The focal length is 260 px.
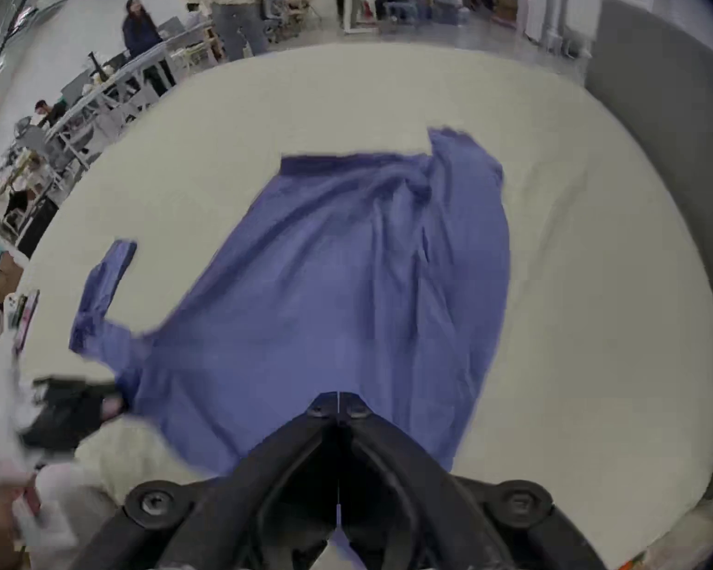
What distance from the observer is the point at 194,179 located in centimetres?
40.3

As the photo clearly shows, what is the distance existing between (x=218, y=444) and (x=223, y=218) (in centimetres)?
30.1

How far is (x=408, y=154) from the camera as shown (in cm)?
37.4

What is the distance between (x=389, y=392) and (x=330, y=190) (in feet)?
0.879

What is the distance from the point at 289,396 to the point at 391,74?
0.770m

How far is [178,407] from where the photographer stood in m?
0.224

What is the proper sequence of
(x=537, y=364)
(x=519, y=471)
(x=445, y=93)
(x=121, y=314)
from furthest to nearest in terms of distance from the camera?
(x=445, y=93) → (x=121, y=314) → (x=537, y=364) → (x=519, y=471)

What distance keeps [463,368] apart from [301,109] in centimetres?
57.1

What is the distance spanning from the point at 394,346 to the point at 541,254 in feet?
0.741

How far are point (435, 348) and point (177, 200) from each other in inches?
18.53

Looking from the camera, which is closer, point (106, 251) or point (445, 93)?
point (106, 251)

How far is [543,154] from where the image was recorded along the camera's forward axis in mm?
374

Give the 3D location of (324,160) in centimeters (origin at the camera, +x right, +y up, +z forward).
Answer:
(-4.8, 19.1, 37.3)

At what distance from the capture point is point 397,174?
342 millimetres

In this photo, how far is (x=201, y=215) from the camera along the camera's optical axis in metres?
0.354

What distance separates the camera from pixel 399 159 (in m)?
0.364

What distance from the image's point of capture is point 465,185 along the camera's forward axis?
1.079 feet

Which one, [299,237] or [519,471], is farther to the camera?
[299,237]

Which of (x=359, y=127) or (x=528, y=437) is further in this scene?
(x=359, y=127)

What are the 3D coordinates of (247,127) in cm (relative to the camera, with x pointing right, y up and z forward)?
(-23.1, 34.4, 47.1)

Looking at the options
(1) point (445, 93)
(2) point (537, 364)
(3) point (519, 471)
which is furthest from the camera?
(1) point (445, 93)

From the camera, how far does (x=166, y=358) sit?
0.824 ft

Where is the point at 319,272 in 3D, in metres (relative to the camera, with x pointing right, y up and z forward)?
(-0.042, 0.014, 0.292)
